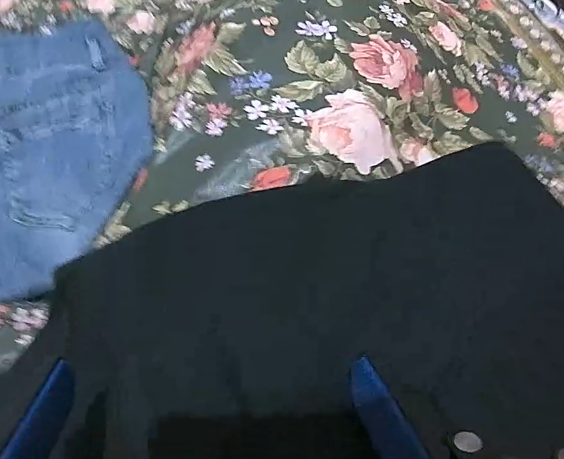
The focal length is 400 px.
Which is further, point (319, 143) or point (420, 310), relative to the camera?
point (319, 143)

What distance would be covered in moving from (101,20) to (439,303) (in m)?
0.466

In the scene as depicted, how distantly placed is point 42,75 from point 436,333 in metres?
0.416

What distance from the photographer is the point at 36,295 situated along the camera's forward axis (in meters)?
0.256

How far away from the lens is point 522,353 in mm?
120

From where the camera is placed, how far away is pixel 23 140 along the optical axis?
12.36 inches

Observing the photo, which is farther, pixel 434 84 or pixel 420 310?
pixel 434 84

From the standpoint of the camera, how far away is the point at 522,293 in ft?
0.444

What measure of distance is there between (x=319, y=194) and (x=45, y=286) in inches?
8.62

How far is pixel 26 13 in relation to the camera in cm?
39.4

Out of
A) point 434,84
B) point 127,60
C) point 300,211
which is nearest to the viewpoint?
point 300,211

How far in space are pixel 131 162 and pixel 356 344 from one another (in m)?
0.202

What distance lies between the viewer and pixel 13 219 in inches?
11.13

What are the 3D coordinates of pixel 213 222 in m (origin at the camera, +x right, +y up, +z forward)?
(-0.028, 0.003, 0.164)

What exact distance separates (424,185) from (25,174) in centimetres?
31.9

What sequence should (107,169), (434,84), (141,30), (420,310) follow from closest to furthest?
(420,310) < (434,84) < (107,169) < (141,30)

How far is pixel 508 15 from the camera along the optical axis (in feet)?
1.152

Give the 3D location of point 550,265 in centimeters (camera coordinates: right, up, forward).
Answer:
(11.6, -1.3, 14.3)

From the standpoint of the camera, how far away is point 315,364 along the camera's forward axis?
12.6 centimetres

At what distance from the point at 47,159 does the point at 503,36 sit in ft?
1.561

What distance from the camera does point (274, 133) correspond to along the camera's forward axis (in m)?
0.208

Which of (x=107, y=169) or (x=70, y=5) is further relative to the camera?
(x=70, y=5)

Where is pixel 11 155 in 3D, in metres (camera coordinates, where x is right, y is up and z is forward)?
(-0.246, 0.074, 0.305)
